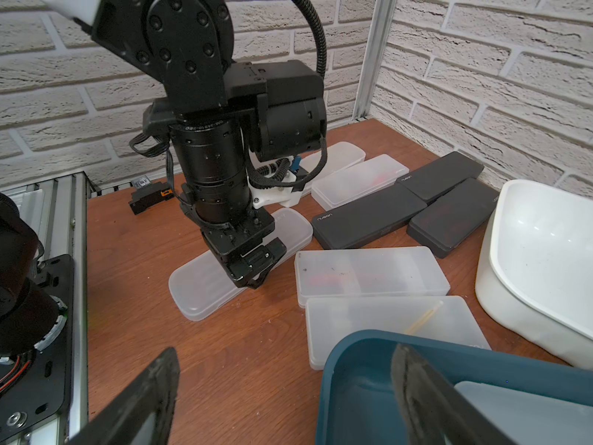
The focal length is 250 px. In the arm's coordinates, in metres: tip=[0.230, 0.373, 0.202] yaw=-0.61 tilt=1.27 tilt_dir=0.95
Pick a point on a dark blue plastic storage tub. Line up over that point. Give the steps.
Dark blue plastic storage tub: pixel (352, 393)
Going straight down, the gripper lands at: (278, 441)
Offset right in the picture ~ 0.073 m
Offset up in the picture ~ 0.034 m
Picture right, in the arm's axes = (cos(yaw), sin(yaw)) = (cos(-0.61), sin(-0.61)) = (0.820, -0.573)
Picture up, in the arm's axes = (-sin(yaw), cos(yaw)) = (0.573, 0.820)
Move = offset right * picture right + offset up * picture up = 0.073 * (0.820, -0.573) + 0.034 * (0.573, 0.820) = (0.079, -0.014) m
Target = tip + move = (0.230, 0.373) + (0.079, -0.014) = (0.309, 0.359) m
Distance to move = sqrt(0.079**2 + (-0.014)**2) = 0.080 m
Lined up before moving (within 0.02 m)? 0.080 >= 0.02, so no
